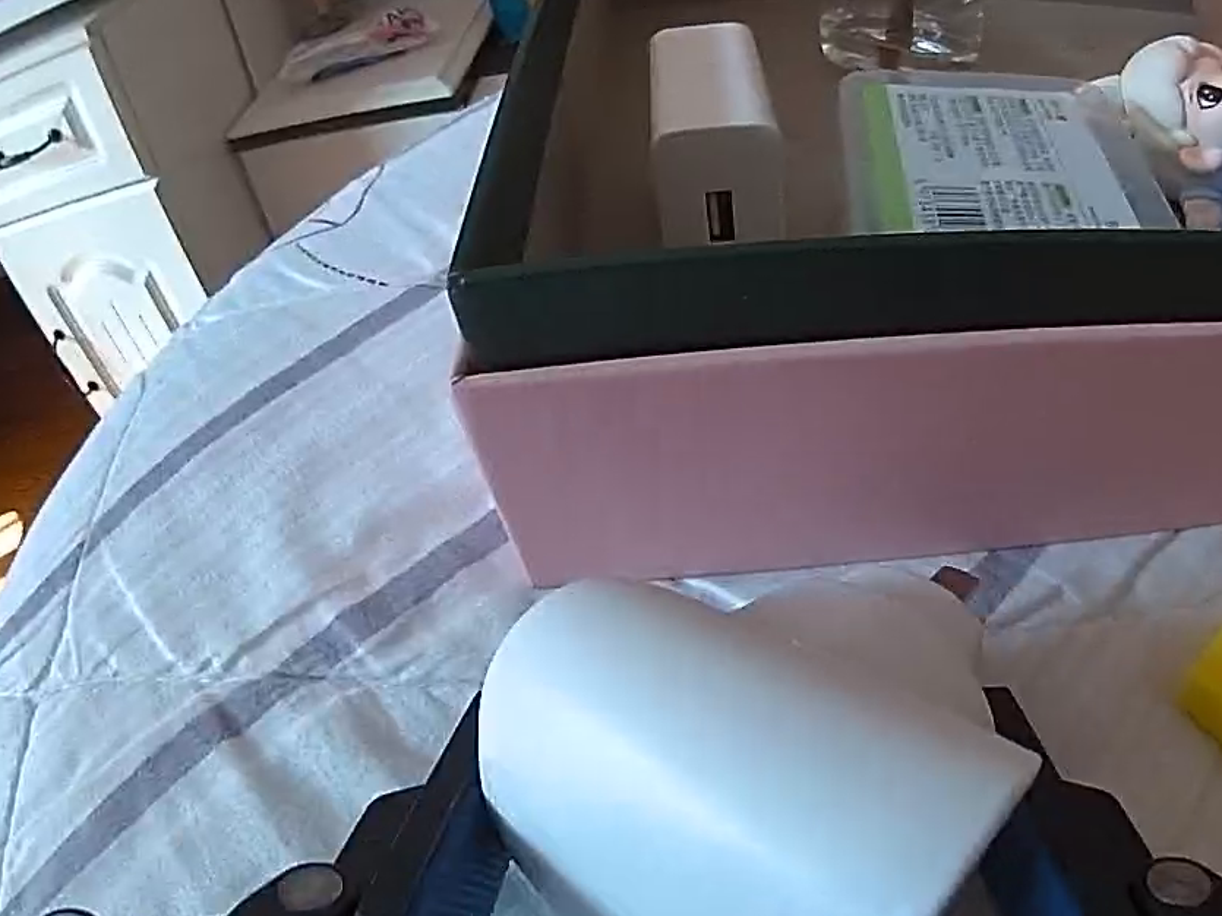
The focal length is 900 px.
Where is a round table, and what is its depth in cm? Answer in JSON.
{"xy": [199, 540], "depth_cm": 14.1}
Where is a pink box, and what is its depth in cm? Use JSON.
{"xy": [1107, 438], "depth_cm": 11.8}
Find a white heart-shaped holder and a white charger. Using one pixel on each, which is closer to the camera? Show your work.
White heart-shaped holder: at (741, 804), depth ~ 7.1 cm
White charger: at (714, 138), depth ~ 14.5 cm
Depths: 7.1 < 14.5
Closer to the camera: white heart-shaped holder
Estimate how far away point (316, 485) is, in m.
0.15
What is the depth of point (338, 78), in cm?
90.8
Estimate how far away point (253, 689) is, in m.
0.12
